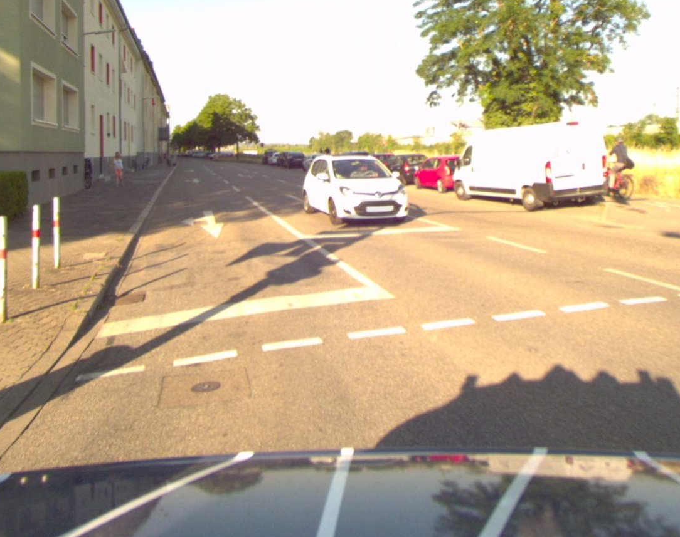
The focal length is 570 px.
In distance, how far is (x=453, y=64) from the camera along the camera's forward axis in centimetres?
2860

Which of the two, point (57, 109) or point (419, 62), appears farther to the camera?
point (419, 62)

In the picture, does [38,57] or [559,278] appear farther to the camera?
[38,57]

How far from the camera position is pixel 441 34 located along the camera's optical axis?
2600 cm

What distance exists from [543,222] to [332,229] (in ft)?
19.3

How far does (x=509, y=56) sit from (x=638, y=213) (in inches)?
491

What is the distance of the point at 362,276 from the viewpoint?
7813mm

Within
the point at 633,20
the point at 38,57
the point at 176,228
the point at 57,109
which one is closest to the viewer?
the point at 176,228

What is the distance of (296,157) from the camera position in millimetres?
53213

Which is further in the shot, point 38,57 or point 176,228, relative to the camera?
point 38,57

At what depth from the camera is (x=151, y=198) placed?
21141 mm

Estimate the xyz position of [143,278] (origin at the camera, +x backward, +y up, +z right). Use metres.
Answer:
(-8.49, -0.11, -2.82)

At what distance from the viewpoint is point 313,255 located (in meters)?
9.26

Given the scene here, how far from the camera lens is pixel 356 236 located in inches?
441

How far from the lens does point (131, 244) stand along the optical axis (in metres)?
11.3

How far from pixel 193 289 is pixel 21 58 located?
10.6 metres

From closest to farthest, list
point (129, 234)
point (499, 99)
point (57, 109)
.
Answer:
point (129, 234) → point (57, 109) → point (499, 99)

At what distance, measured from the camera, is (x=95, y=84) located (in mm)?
27532

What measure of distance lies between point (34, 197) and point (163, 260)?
8354 mm

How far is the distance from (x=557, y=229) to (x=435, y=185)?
35.0 feet

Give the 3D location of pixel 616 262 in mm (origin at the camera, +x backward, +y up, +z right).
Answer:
(-8545, 116, 4134)

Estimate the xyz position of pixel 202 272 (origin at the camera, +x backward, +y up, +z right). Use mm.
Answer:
(-8674, -27, -2017)

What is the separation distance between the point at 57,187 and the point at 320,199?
1077 centimetres
